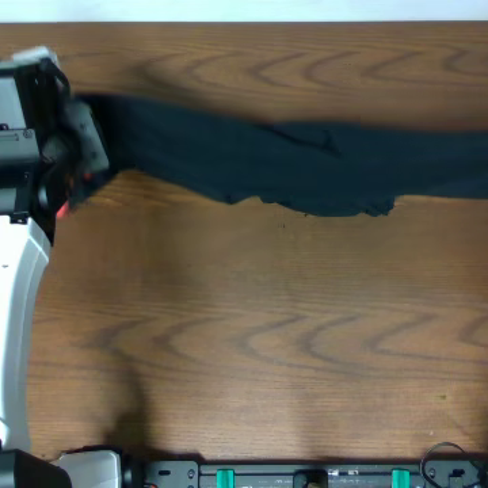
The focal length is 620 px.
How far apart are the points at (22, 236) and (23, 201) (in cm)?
3.0
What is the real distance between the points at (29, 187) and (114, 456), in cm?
34.1
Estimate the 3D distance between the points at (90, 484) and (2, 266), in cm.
26.8
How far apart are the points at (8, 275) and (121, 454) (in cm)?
32.2
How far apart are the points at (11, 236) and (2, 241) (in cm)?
0.8
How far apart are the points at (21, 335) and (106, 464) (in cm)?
25.5
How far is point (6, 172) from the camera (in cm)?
49.8
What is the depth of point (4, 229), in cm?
47.3
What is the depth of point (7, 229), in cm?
47.3
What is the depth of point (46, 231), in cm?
51.7
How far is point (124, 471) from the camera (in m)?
0.70
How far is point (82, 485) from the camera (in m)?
0.59
